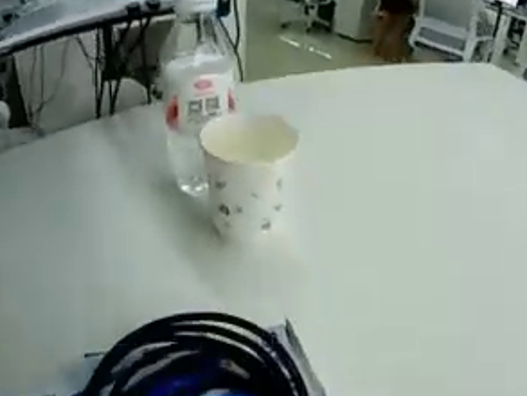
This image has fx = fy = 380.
direct distance the bottle at [198, 78]–the paper cup at [247, 150]:
6.7cm
width of the paper cup at [247, 150] in scene:
5.0cm
the paper cup at [247, 150] size along longest axis:
9.2cm
